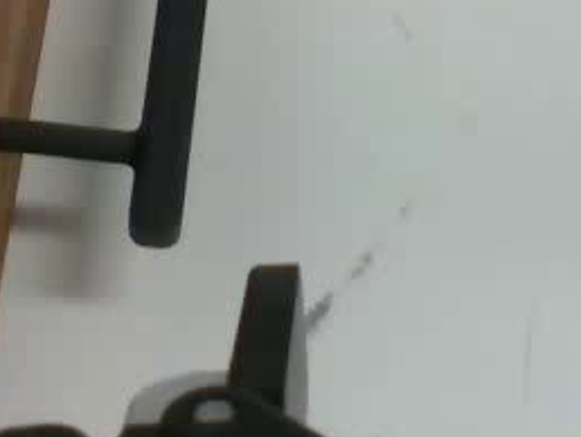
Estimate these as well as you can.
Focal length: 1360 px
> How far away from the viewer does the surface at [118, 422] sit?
16.4 in
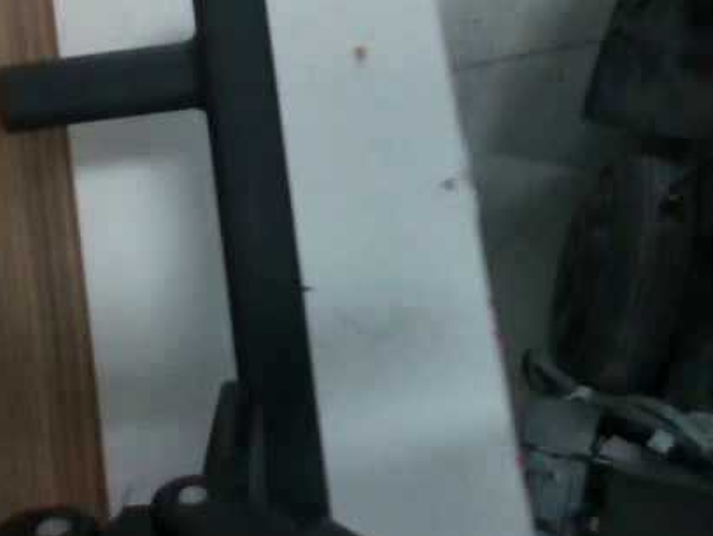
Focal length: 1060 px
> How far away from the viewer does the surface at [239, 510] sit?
5.1 in
